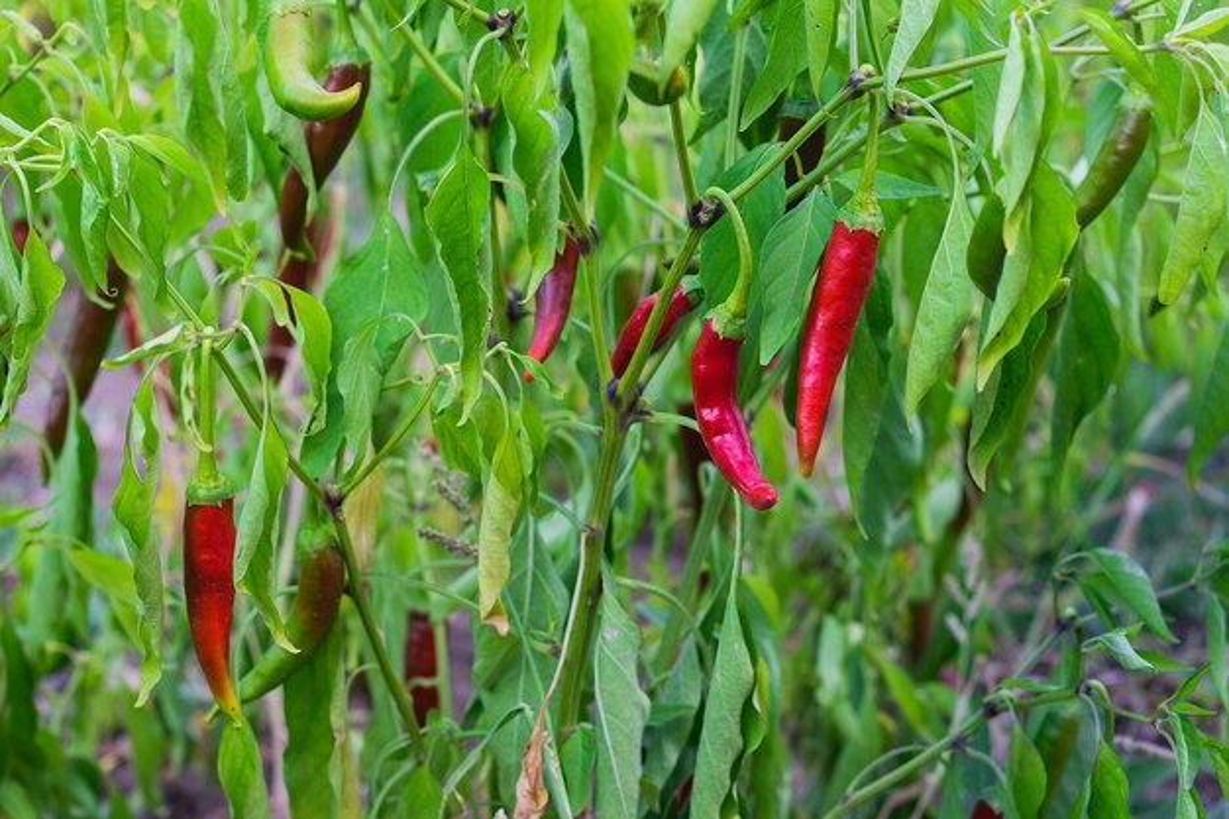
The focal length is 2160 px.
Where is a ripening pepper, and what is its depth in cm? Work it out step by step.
Position in the image: (211, 584)
Edge pixels: (205, 484), (222, 711)
Span in pixels = √((222 - 205)² + (711 - 484)²) = 228 px
Physical span ≈ 9.1 cm
Distance = focal length × physical span / span in pixels = 2160 × 9.1 / 228 = 86.2 cm
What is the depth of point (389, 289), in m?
0.918
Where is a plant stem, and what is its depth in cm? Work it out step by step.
Position in the image: (589, 580)
Edge pixels: (562, 733), (617, 427)
Span in pixels = √((617 - 562)² + (733 - 427)²) = 311 px
Physical span ≈ 13.9 cm
Distance = focal length × physical span / span in pixels = 2160 × 13.9 / 311 = 96.5 cm
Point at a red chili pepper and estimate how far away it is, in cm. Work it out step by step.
Position in the image: (831, 328)
Edge pixels: (803, 474), (856, 220)
Span in pixels = √((856 - 803)² + (474 - 220)²) = 259 px
Physical span ≈ 10.0 cm
Distance = focal length × physical span / span in pixels = 2160 × 10.0 / 259 = 83.4 cm
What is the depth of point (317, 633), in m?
0.934
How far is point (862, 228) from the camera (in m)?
0.822
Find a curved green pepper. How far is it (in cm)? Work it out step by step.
Position in the image: (1116, 158)
Edge pixels: (1080, 226), (1147, 99)
Span in pixels = √((1147 - 1080)² + (226 - 99)²) = 144 px
Physical span ≈ 5.6 cm
Distance = focal length × physical span / span in pixels = 2160 × 5.6 / 144 = 84.0 cm
